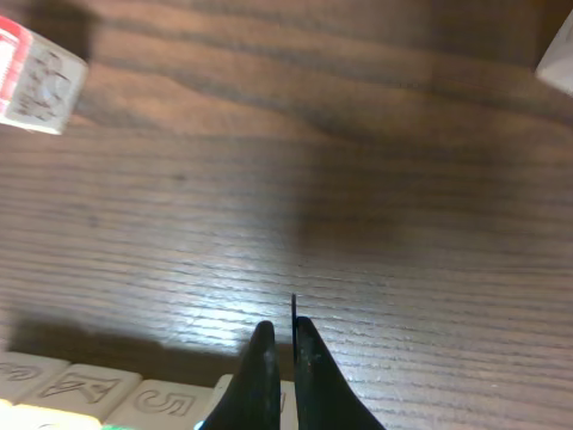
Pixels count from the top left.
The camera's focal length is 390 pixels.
Going straight from the surface at x=515, y=200 to the surface at x=234, y=313 covers 10.4 cm.
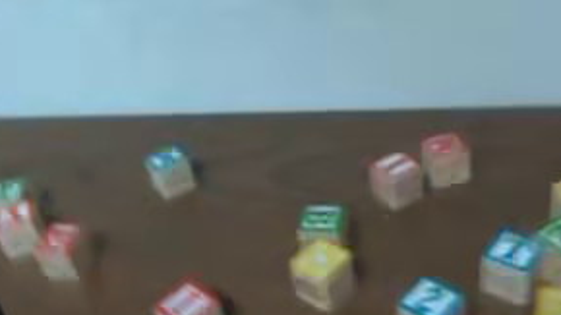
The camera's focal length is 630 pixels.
Going straight from the surface at x=538, y=97 to the surface at x=407, y=273 covers 25.0 cm.
